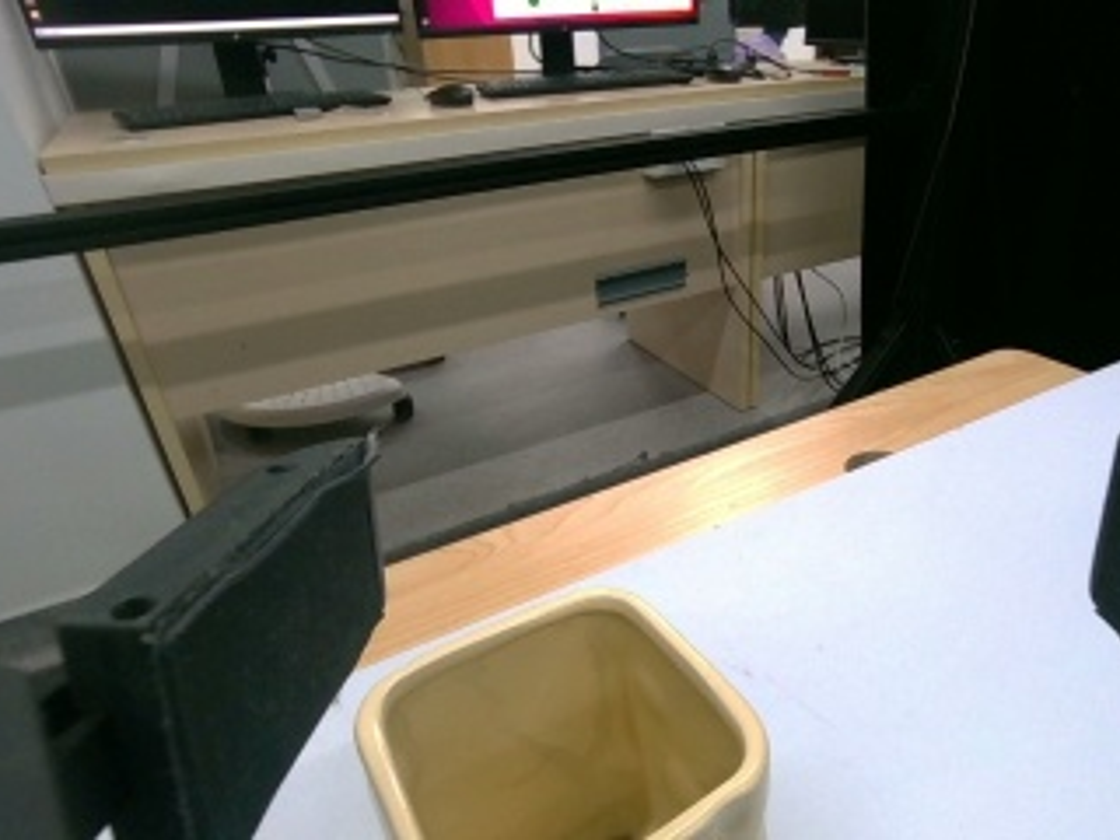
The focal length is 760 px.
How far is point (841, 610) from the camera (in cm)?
36.8
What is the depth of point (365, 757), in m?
0.176
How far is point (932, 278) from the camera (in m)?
1.517
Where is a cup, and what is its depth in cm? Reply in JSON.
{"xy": [561, 733], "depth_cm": 23.2}
